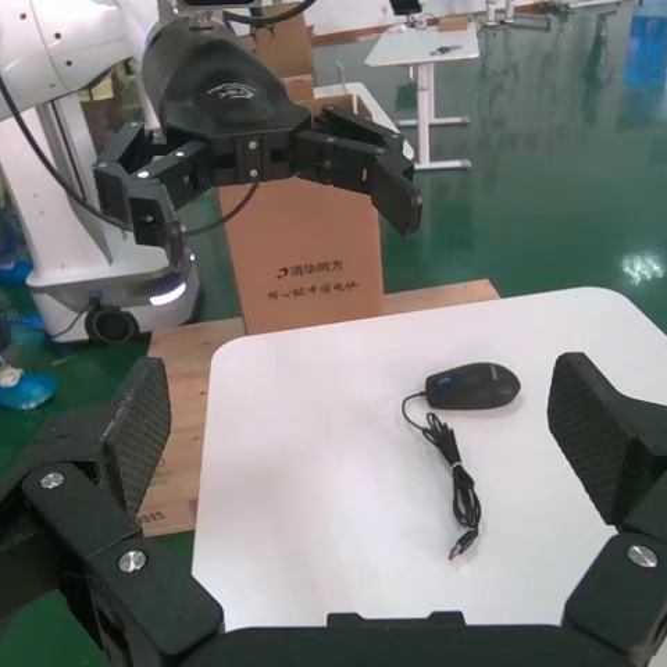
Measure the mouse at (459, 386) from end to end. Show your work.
Real size ≈ 10.4 cm
Endpoints: (425, 386), (520, 386)
Size in pixels = 520 − 425 = 95 px
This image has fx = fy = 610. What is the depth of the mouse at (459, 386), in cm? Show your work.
Depth = focal length × real size ÷ size in pixels = 610 × 10.4 ÷ 95 = 66.8 cm
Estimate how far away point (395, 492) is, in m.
0.578
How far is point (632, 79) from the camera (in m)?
3.751
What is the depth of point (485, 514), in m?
0.554
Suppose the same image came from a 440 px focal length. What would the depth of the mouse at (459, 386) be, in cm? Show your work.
Depth = focal length × real size ÷ size in pixels = 440 × 10.4 ÷ 95 = 48.2 cm
